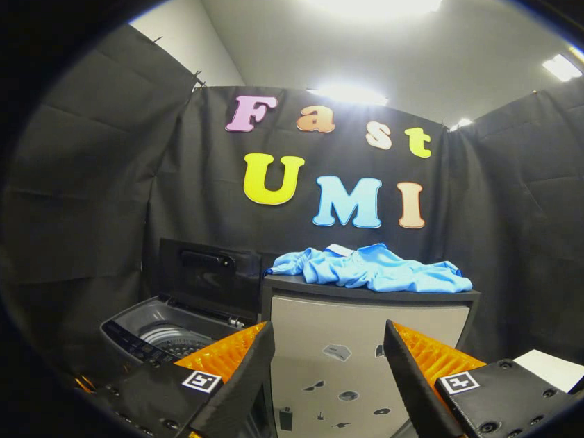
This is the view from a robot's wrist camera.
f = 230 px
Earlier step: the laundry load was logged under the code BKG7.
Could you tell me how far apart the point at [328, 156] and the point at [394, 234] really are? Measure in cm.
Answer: 60.3
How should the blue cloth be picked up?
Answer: Pinch a fold and lift
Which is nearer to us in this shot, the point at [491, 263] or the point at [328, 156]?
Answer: point at [491, 263]
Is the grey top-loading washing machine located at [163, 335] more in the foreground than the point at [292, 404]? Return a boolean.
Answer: False
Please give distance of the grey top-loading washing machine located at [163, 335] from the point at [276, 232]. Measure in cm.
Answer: 75.9
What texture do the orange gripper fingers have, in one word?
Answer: Ridged
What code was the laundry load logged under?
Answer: The laundry load was logged under BKG7.
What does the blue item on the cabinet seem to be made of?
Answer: Soft fabric
